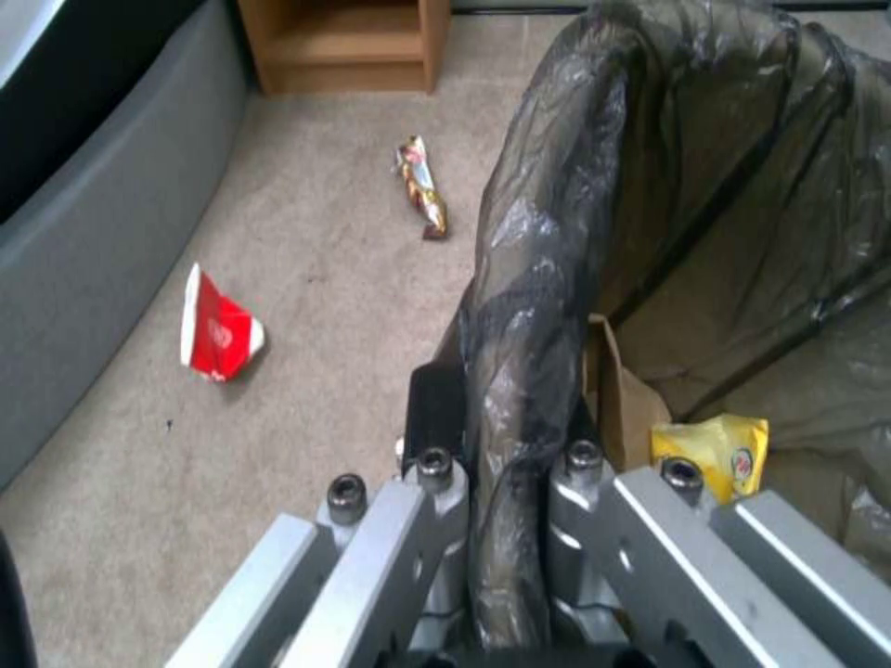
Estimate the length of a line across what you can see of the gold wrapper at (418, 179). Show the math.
Actual size ≈ 18.2 cm
Opposite edges: (406, 143), (439, 239)
Size in pixels = √((439 - 406)² + (239 - 143)²) = 102 px
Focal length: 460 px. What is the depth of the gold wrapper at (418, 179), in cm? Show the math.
Depth = focal length × actual size / size in pixels = 460 × 18.2 / 102 = 82.1 cm
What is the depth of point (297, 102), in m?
1.017
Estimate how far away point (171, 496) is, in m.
0.559
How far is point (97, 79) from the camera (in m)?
0.641
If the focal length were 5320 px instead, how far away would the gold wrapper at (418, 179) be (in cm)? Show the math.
Depth = focal length × actual size / size in pixels = 5320 × 18.2 / 102 = 949.3 cm
